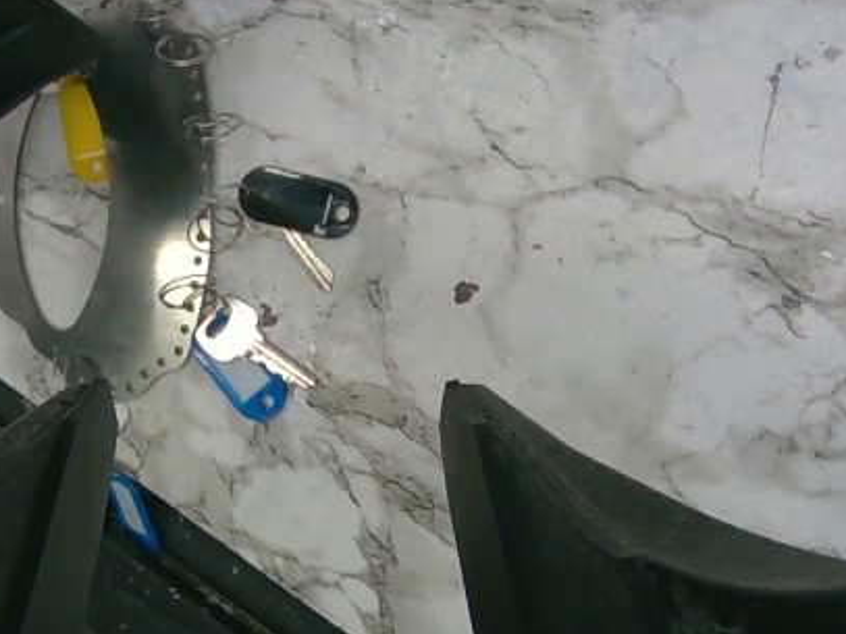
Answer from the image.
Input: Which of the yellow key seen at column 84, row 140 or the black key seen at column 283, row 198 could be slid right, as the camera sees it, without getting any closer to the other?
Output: the black key
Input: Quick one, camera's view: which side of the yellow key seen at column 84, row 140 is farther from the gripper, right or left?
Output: left
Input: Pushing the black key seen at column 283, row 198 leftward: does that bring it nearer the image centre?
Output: no
